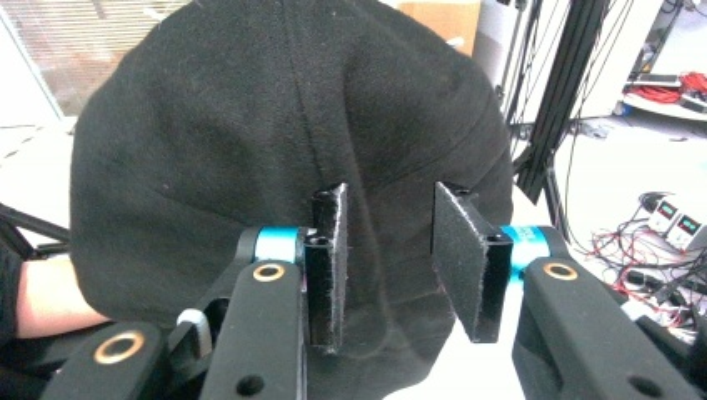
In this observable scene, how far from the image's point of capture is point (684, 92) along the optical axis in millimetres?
2161

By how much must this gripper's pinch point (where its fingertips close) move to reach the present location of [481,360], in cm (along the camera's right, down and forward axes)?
(14.9, 19.3, 33.4)

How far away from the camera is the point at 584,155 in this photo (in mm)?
2008

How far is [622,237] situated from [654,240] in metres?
0.117

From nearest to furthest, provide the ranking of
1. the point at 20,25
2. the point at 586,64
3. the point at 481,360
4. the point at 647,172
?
1. the point at 481,360
2. the point at 586,64
3. the point at 647,172
4. the point at 20,25

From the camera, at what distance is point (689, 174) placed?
184.1cm

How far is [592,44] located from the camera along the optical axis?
44.54 inches

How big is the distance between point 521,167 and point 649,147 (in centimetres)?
123.6

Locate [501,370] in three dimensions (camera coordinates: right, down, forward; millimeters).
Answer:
(179, 207, 435)

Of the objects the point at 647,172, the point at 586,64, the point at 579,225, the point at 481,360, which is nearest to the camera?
the point at 481,360

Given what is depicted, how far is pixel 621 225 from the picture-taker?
5.122 feet

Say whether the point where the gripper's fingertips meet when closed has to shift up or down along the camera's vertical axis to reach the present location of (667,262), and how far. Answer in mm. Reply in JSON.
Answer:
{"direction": "down", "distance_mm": 234}

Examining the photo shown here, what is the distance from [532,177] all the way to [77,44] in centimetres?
272.7

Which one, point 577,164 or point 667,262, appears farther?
point 577,164

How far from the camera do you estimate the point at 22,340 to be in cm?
46.4

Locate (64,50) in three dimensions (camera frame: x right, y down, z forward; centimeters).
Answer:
(-181.6, -93.6, 226.1)

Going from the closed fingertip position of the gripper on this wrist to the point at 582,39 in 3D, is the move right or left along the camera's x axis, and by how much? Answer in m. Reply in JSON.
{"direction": "right", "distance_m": 0.707}

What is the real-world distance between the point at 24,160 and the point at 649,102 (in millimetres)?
3750

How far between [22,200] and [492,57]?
2.595 m

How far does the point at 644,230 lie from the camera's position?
153.2cm

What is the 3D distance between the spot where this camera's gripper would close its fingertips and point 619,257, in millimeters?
1680

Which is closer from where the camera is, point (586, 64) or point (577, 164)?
point (586, 64)

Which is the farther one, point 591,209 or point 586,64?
point 591,209

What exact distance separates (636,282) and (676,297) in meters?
0.113

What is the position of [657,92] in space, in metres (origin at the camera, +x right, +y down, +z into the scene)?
(1.900, -0.668, 2.244)

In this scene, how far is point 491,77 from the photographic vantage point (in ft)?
6.925

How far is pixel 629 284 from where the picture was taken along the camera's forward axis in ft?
4.248
